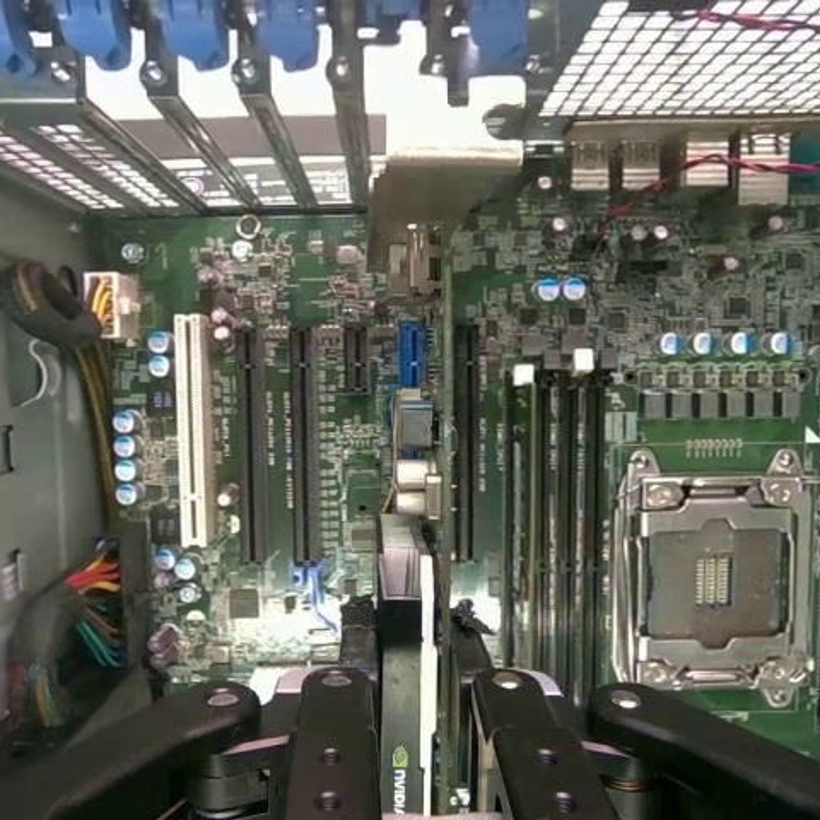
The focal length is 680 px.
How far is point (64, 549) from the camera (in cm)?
23.4
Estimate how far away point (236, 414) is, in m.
0.258
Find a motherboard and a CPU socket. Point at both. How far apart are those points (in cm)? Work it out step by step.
Motherboard: pixel (677, 388), depth ~ 25.5 cm
CPU socket: pixel (711, 568), depth ~ 25.8 cm
Difference across the image ~ 7.1 cm
Depth difference = 25.8 - 25.5 = 0.3 cm
Distance = sqrt(difference across the image**2 + depth difference**2) = sqrt(7.1**2 + 0.3**2) = 7.1 cm
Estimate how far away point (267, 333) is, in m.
0.256
